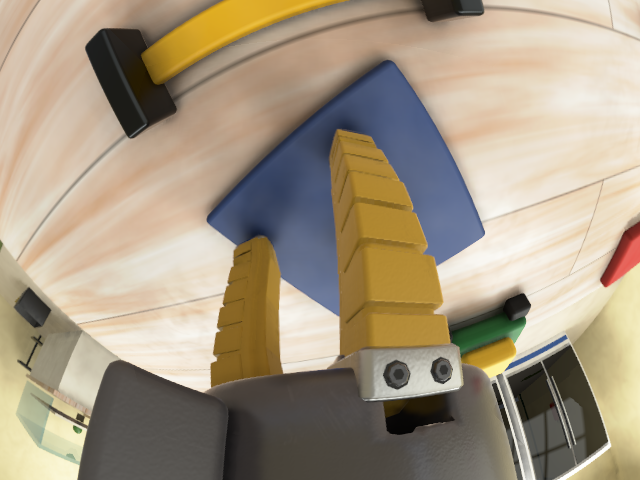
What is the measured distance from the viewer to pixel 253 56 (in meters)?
0.095

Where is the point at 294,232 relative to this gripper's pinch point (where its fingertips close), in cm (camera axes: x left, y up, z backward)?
(2.0, -0.2, -0.9)

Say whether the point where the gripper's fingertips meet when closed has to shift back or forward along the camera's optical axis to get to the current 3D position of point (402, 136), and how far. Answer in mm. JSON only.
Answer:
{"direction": "back", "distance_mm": 26}

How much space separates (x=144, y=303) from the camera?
0.209m

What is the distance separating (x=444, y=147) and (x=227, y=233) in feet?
0.438

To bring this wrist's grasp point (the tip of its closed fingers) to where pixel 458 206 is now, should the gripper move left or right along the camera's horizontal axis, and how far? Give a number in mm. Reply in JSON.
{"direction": "right", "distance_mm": 81}

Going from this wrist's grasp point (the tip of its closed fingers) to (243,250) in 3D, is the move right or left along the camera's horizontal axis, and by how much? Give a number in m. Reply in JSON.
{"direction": "left", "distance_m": 0.047}

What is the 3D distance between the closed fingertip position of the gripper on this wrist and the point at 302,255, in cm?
3.1

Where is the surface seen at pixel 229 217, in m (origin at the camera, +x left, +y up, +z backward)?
(0.052, 0.013, -0.142)

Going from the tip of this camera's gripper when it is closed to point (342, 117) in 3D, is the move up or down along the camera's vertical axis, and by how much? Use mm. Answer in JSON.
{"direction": "up", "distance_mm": 50}

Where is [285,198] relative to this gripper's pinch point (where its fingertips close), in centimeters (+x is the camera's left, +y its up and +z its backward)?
(2.3, 1.6, 0.5)

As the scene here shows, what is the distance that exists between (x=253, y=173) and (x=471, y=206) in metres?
0.131

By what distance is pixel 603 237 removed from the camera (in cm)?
17.5

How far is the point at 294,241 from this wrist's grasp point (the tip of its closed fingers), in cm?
2.5

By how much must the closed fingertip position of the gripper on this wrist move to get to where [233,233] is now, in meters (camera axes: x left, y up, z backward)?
(0.057, -0.003, -0.008)

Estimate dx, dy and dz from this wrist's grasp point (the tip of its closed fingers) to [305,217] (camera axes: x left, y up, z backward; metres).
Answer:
(0.013, 0.006, -0.003)

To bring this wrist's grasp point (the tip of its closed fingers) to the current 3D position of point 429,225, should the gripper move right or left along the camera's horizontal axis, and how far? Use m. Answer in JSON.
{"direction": "right", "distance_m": 0.064}

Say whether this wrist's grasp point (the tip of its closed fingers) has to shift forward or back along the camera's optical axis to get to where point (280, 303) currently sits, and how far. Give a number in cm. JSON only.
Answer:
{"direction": "forward", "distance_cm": 6.4}

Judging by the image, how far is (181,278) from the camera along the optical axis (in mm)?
185

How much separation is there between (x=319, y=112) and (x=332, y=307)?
144mm
